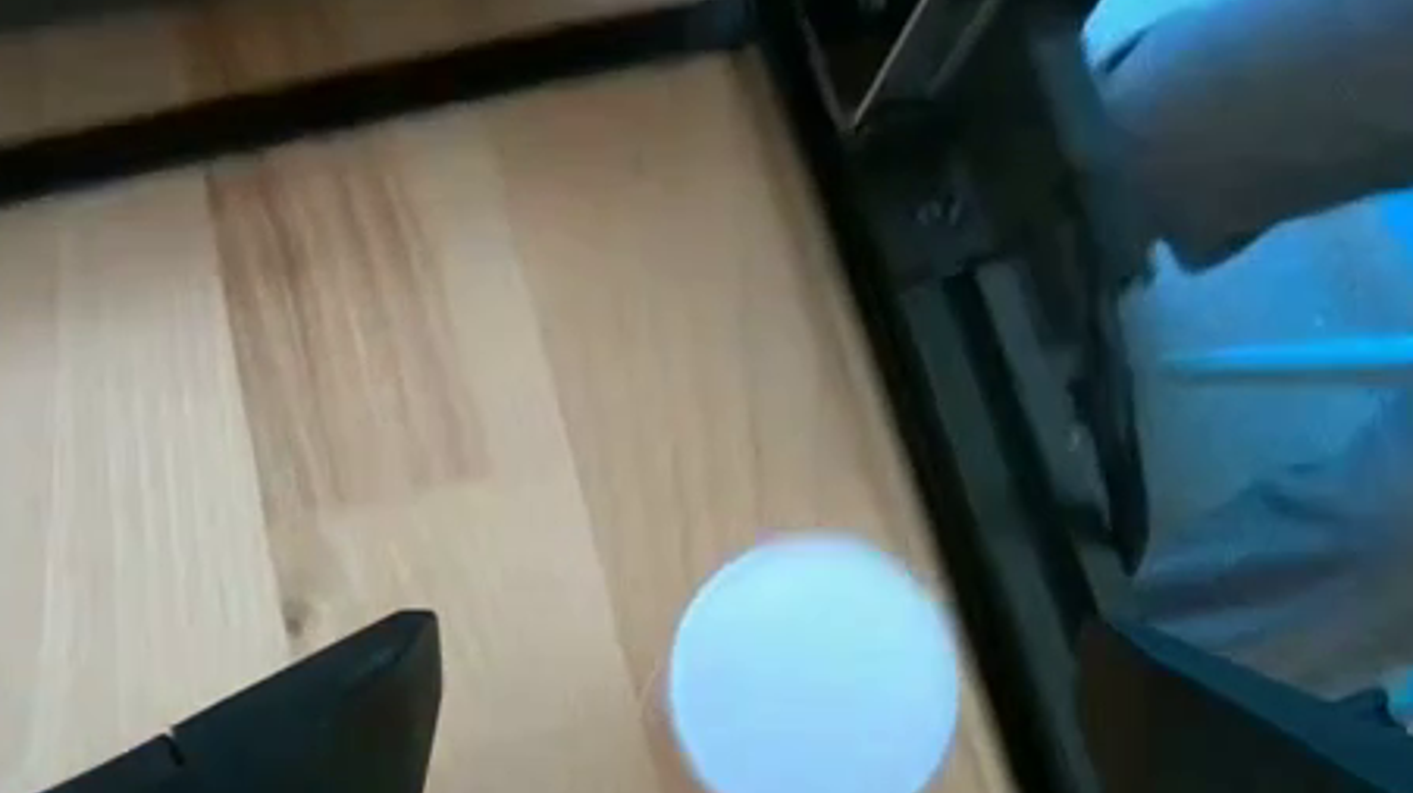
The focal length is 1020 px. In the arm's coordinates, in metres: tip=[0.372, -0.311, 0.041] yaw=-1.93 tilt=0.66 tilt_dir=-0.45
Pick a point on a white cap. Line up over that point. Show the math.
White cap: pixel (813, 687)
Spot straight below the gripper: (757, 676)
Gap right in the image ≈ 0.001 m
Gap up in the image ≈ -0.005 m
Image right, in the arm's axes = (cos(yaw), sin(yaw)) = (cos(-1.93), sin(-1.93)) = (-0.352, -0.936)
Image up, in the arm's axes = (-sin(yaw), cos(yaw)) = (0.936, -0.352)
Move = gap right × image right + gap up × image up = 0.001 × (-0.352, -0.936) + (-0.005) × (0.936, -0.352) = (-0.005, 0.001) m
New position = tip + move = (0.372, -0.311) + (-0.005, 0.001) = (0.367, -0.310) m
Length of the move = √((-0.005)² + 0.001²) = 0.005 m
Lined up before moving (within 0.02 m)? 0.005 < 0.02, so yes
